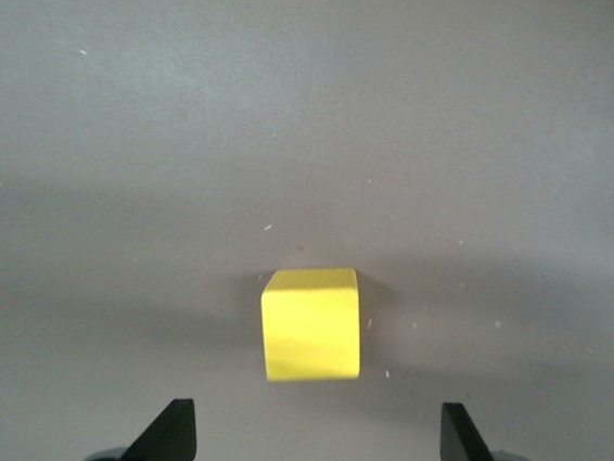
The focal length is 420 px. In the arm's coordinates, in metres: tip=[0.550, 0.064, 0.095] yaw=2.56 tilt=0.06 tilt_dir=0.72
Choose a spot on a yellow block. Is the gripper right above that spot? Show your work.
Yellow block: at (309, 306)
Spot straight below the gripper: (329, 355)
Error right in the image: about -0.009 m
Error up in the image: about 0.026 m
Image right, in the arm's axes = (cos(yaw), sin(yaw)) = (cos(2.56), sin(2.56)) = (-0.836, 0.549)
Image up, in the arm's axes = (-sin(yaw), cos(yaw)) = (-0.549, -0.836)
Move = error right * image right + error up * image up = -0.009 * (-0.836, 0.549) + 0.026 * (-0.549, -0.836) = (-0.007, -0.027) m
New position = tip + move = (0.550, 0.064) + (-0.007, -0.027) = (0.543, 0.037) m
Distance to move = sqrt((-0.007)^2 + (-0.027)^2) = 0.028 m
Lined up (within 0.02 m)? 0.028 >= 0.02, so no
